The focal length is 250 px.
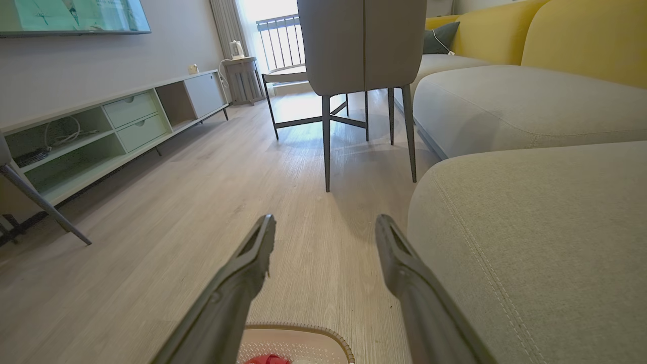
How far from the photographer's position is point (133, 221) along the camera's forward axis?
1205 mm

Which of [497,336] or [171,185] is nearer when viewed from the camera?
[497,336]

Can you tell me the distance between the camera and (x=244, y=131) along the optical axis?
2372 mm

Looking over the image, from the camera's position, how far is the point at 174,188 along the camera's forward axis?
146.9 cm

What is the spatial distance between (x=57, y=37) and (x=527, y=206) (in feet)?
8.78

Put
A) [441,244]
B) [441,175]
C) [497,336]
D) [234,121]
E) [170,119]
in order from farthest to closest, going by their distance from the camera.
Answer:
[234,121] > [170,119] > [441,175] > [441,244] > [497,336]

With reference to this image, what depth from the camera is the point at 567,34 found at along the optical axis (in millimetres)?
1134

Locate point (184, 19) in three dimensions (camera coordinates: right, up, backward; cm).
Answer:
(-169.9, 200.0, -303.8)

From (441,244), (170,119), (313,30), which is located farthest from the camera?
(170,119)

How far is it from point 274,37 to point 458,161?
4.06 m

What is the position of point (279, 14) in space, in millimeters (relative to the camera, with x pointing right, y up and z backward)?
(-638, 2445, -3645)

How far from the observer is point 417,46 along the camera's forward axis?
0.87 metres

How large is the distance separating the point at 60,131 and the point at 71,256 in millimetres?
972

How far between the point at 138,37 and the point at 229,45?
1.66 m

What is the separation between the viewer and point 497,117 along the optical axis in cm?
72.9

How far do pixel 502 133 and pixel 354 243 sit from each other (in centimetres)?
53.4

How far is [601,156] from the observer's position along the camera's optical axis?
0.39 meters

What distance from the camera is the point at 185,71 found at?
116.54 inches

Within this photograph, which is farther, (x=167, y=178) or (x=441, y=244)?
(x=167, y=178)

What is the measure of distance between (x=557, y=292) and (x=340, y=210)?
2.599 ft

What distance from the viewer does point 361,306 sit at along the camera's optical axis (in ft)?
2.06

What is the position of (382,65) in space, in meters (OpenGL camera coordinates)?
(0.214, 0.413, -0.893)

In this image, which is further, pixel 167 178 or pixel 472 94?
pixel 167 178
